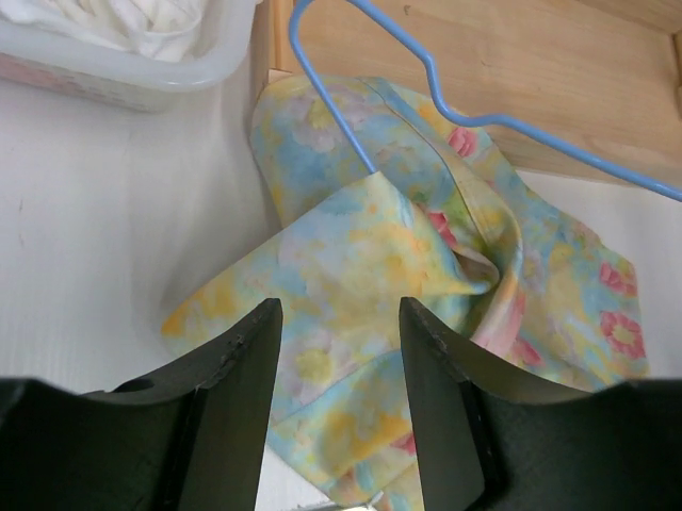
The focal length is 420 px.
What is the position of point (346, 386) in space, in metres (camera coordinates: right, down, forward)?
(0.002, 0.080, 0.250)

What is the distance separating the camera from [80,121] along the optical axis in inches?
10.25

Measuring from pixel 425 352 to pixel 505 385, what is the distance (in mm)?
31

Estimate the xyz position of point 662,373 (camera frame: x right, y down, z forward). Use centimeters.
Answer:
(33.5, 12.4, 42.5)

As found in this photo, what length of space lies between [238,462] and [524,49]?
472 mm

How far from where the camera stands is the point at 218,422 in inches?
2.91

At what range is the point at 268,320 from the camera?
11.9 centimetres

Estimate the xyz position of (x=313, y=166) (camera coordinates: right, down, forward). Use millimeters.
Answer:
(-18, -53, 246)

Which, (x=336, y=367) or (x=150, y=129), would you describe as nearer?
(x=336, y=367)

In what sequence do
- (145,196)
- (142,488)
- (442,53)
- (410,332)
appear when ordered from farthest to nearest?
(442,53)
(145,196)
(410,332)
(142,488)

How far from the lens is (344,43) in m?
0.34

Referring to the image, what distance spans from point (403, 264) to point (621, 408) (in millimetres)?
166

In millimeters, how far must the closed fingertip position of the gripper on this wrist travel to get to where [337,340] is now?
86

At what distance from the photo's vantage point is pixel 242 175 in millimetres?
294

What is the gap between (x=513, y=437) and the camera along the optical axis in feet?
0.17

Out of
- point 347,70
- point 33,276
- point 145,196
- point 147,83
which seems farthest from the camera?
point 347,70

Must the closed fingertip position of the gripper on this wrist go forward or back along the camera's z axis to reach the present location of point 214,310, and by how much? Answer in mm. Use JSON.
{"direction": "forward", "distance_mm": 76}

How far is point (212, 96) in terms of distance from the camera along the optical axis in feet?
0.97

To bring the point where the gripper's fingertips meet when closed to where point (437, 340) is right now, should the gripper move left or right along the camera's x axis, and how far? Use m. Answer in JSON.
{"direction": "right", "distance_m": 0.025}

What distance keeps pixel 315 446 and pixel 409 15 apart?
1.208ft

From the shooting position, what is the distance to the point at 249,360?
96 millimetres

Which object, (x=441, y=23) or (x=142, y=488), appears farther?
(x=441, y=23)

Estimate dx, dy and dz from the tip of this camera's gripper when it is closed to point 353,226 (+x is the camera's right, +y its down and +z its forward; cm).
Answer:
(0.7, -3.2, 5.2)

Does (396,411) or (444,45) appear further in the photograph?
(444,45)

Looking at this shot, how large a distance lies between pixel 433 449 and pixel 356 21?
1.162 ft

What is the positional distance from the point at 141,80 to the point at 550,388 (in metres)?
0.20

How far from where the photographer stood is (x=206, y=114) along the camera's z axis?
292 mm
